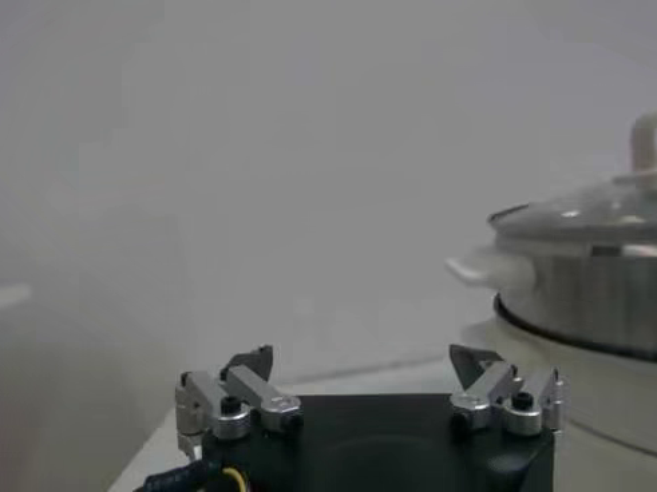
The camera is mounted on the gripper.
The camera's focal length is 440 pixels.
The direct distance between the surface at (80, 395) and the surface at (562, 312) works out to 26.2 inches.
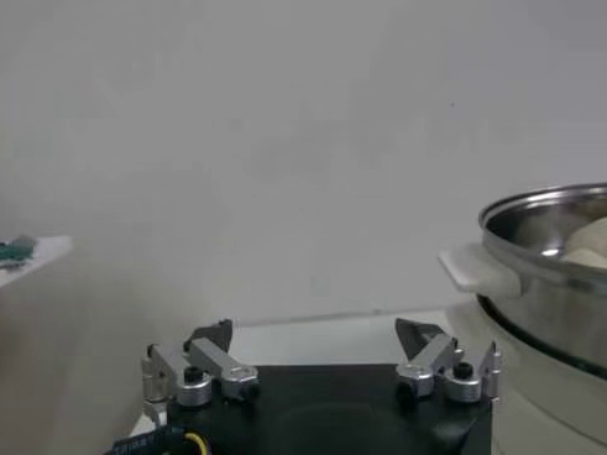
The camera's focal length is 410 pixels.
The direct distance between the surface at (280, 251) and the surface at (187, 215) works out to 6.3 inches.
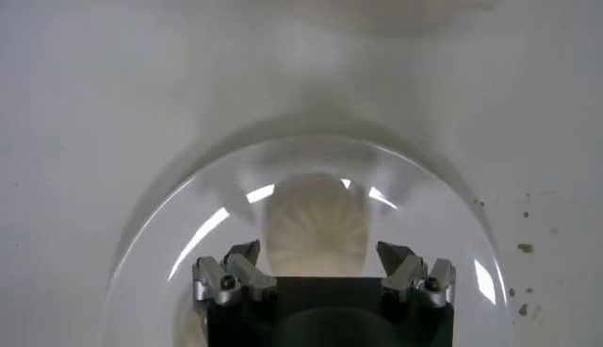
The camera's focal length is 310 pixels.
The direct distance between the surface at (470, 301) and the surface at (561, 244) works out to 4.0 inches.
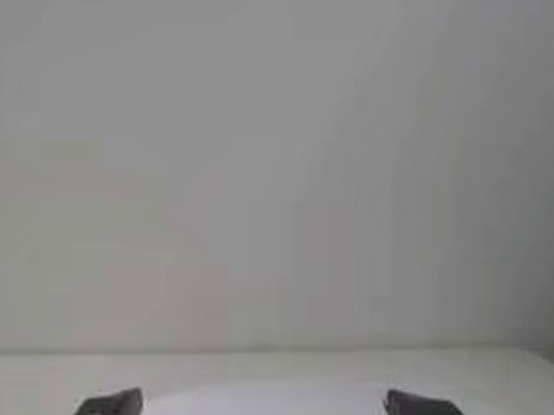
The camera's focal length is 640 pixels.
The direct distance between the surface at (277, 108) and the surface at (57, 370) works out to 13.4 inches.
